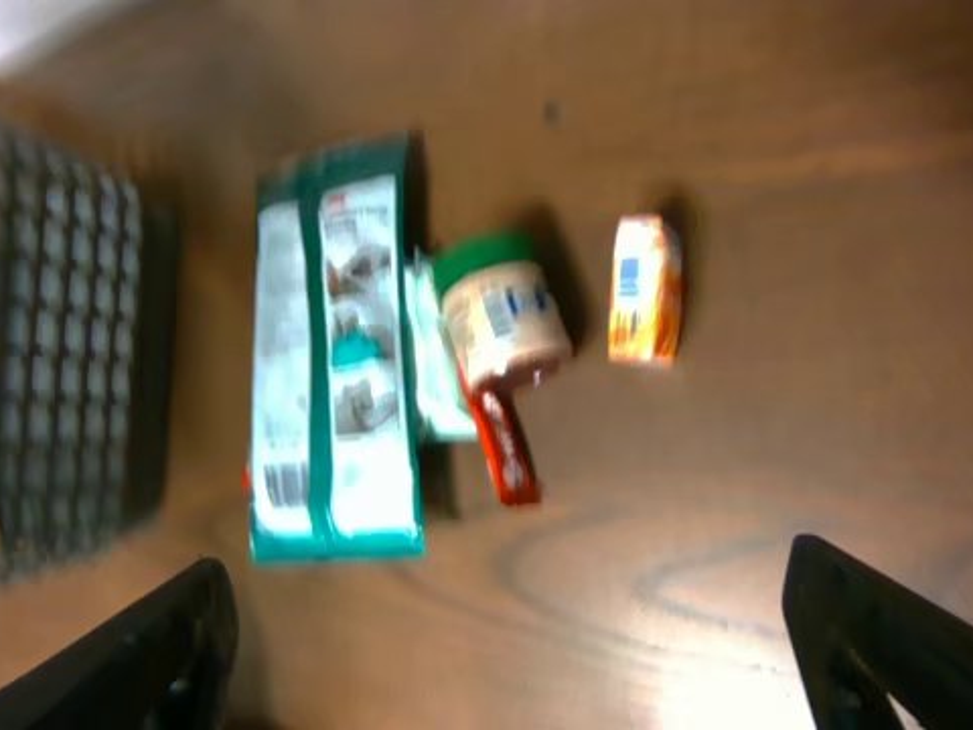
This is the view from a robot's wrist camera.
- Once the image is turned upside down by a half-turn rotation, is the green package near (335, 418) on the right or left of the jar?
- Right
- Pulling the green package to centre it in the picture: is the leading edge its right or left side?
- Right
